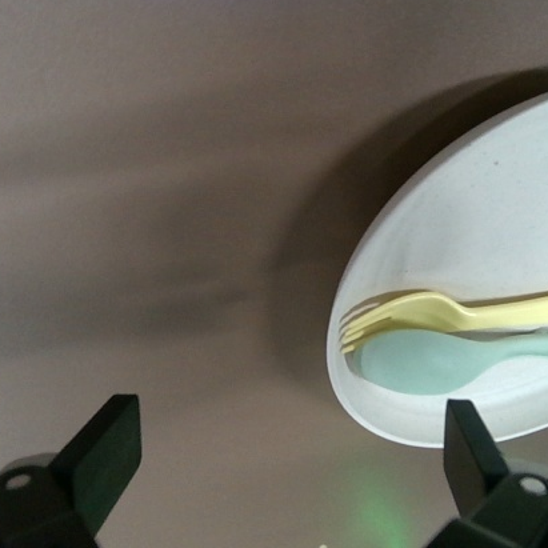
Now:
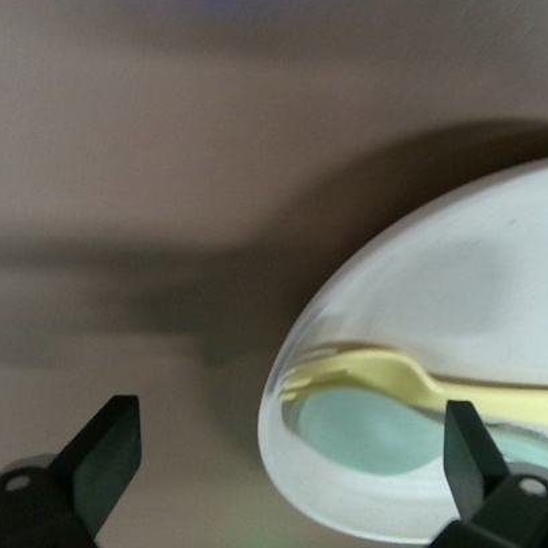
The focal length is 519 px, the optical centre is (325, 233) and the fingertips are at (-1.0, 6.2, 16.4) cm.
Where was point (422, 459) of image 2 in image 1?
[471, 374]
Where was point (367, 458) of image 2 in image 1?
[425, 383]
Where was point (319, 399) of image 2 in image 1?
[373, 345]
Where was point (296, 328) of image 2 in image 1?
[340, 294]
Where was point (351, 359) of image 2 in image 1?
[392, 307]
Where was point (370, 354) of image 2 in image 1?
[406, 299]
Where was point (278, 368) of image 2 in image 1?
[333, 329]
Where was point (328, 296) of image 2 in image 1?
[359, 262]
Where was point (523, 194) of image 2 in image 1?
[499, 139]
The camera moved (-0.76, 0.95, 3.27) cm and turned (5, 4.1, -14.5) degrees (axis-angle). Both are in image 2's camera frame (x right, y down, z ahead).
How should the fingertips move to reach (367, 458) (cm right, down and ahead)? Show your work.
Match in image 1: (425, 383)
Lens distortion: small
With the camera's turn undone = (425, 383) rotated by (-5, -4.1, 14.5) degrees = (343, 448)
Parallax in x = 343 − 367 = -24 px
Pixels from centre = 343 − 325 = 18 px
Depth = (focal length × move right − pixels from centre × move ahead) / parallax = (519 × (-0.76) − 18 × 3.27) / (-24) = (-394.44 − 58.86) / (-24) = -453.3 / (-24) = 18.9 cm
Right of the camera = (x − centre x) × depth / focal length = (367 − 325) × 18.9 / 519 = 1.5 cm
Down from the camera = (y − centre y) × depth / focal length = (458 − 233) × 18.9 / 519 = 8.2 cm
Offset = (right, down, depth) − fingertips = (1.5, 8.2, 18.9) − (-1.0, 6.2, 16.4) = (2.5, 2.0, 2.5) cm
Would closing now pinch that exact spot? no
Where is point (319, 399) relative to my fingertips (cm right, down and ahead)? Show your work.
Match in image 1: (373, 345)
Lens distortion: small
With the camera's turn undone = (373, 345) rotated by (-5, -4.1, 14.5) degrees = (301, 397)
Parallax in x = 301 − 319 = -18 px
Pixels from centre = 301 − 325 = -24 px
Depth = (focal length × move right − pixels from centre × move ahead) / parallax = (519 × (-0.76) − (-24) × 3.27) / (-18) = (-394.44 − (-78.48)) / (-18) = -315.96 / (-18) = 17.6 cm
Right of the camera = (x − centre x) × depth / focal length = (319 − 325) × 17.6 / 519 = -0.2 cm
Down from the camera = (y − centre y) × depth / focal length = (399 − 233) × 17.6 / 519 = 5.6 cm
Offset = (right, down, depth) − fingertips = (-0.2, 5.6, 17.6) − (-1.0, 6.2, 16.4) = (0.8, -0.6, 1.2) cm
Would closing now pinch that exact spot? maybe
